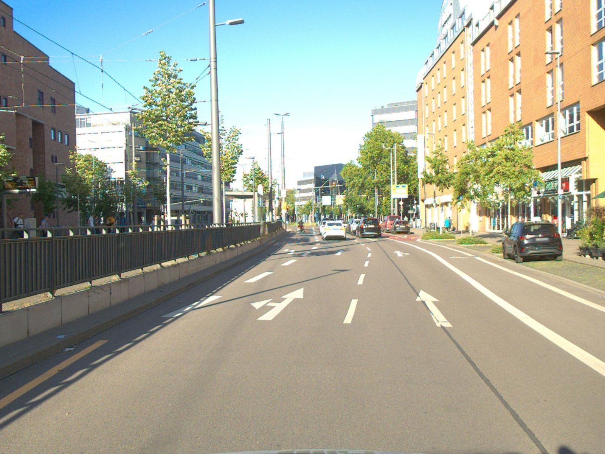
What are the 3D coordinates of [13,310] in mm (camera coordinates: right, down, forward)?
(-3697, 1014, 7769)

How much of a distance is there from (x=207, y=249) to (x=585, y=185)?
34.2 metres

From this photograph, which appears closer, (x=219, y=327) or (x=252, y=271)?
(x=219, y=327)

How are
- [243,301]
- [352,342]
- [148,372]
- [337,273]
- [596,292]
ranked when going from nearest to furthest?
[148,372] → [352,342] → [243,301] → [596,292] → [337,273]

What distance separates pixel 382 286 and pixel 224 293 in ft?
13.8

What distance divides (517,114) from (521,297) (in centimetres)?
3751

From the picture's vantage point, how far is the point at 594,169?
36.2 meters

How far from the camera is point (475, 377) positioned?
6595 millimetres

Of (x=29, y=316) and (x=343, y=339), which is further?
(x=343, y=339)

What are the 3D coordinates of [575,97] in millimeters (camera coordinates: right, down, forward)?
(16671, -7565, 37499)

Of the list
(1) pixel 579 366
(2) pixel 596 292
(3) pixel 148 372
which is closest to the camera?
(3) pixel 148 372

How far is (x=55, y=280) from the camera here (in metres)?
8.73

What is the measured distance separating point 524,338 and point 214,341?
4465mm

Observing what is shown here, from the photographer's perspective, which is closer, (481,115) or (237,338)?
(237,338)

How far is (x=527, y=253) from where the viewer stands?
24126mm

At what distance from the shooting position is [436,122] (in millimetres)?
77424

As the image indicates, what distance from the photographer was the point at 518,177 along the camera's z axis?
29733mm

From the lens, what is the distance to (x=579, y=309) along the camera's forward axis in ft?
40.1

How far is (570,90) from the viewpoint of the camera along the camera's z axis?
38196mm

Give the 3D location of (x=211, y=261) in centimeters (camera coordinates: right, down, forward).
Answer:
(-293, 106, 1960)

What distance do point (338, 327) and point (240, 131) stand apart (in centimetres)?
2215

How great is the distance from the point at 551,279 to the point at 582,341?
32.1 feet

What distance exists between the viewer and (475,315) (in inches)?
441
